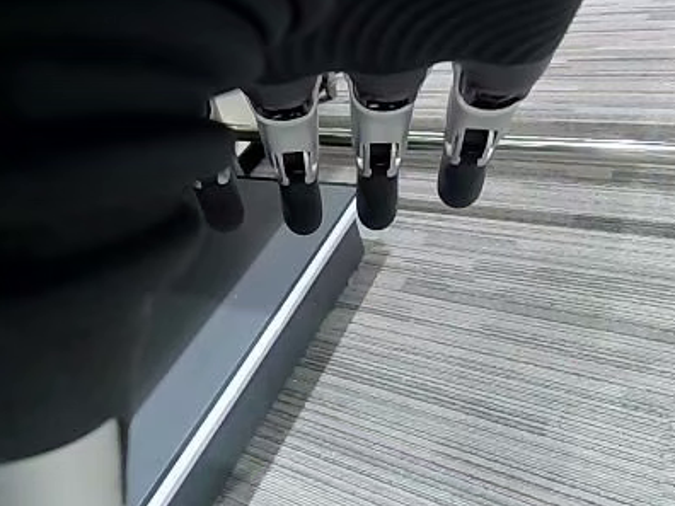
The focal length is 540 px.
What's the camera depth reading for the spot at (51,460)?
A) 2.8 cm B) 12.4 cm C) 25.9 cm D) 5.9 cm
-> D)
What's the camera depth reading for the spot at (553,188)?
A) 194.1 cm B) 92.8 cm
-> B)
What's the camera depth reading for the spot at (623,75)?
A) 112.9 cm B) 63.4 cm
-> A)
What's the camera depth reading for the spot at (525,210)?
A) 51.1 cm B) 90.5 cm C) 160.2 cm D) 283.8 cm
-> B)
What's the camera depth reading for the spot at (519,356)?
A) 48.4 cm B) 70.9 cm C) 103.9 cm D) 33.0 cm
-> B)
